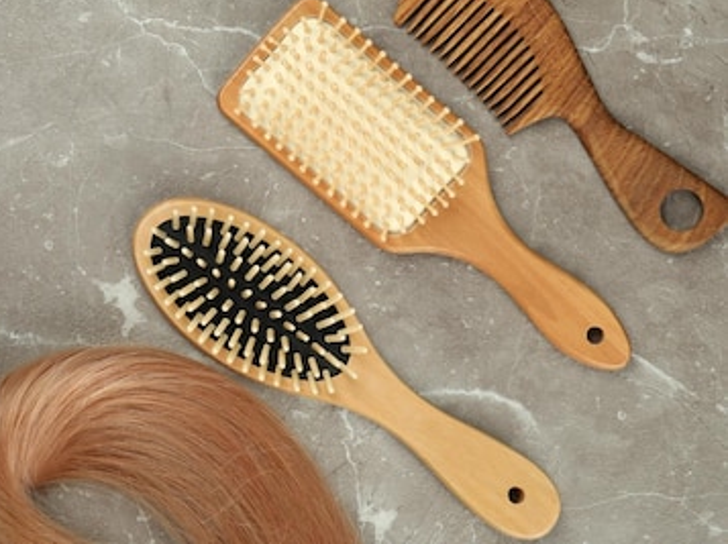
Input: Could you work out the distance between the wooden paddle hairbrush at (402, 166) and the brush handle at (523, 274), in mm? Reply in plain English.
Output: Measured in 3D, the distance from the wooden paddle hairbrush at (402, 166) to the brush handle at (523, 274) is 74 millimeters.
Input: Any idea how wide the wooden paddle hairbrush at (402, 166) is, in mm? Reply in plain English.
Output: The wooden paddle hairbrush at (402, 166) is approximately 64 millimeters in width.
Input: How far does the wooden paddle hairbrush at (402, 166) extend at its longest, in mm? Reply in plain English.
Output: The length of the wooden paddle hairbrush at (402, 166) is about 210 millimeters.
